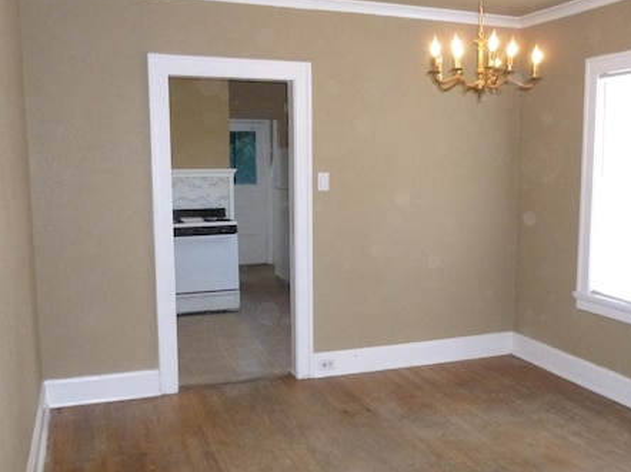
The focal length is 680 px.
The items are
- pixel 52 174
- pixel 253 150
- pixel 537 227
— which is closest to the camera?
pixel 52 174

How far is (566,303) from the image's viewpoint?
478 centimetres

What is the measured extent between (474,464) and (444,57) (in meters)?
2.99

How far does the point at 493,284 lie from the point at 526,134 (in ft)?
3.91

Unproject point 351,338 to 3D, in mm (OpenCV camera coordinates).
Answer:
(269, 753, 4965)

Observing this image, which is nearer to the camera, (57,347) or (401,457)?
(401,457)

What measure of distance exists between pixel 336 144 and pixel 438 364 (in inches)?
72.7

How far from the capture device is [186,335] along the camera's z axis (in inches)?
240

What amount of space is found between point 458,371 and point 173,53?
2973 millimetres

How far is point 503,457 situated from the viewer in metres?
3.55

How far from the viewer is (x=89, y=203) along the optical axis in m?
4.35

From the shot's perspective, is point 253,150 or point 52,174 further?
point 253,150

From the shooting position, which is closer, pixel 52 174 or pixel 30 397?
pixel 30 397

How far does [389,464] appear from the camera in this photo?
3498 millimetres

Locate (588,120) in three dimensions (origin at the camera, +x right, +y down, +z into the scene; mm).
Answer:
(1826, -773, 4461)

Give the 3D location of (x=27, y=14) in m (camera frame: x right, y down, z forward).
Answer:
(-1.66, -1.28, 4.14)

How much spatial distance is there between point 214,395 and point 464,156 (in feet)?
8.26

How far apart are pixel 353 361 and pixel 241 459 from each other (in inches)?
61.0

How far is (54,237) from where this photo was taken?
4.30 m

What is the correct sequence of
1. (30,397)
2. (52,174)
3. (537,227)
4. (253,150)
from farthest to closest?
1. (253,150)
2. (537,227)
3. (52,174)
4. (30,397)

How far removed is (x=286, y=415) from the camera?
4.19 m

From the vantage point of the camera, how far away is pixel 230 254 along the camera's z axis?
22.9 feet

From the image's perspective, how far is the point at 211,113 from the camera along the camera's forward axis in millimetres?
7263
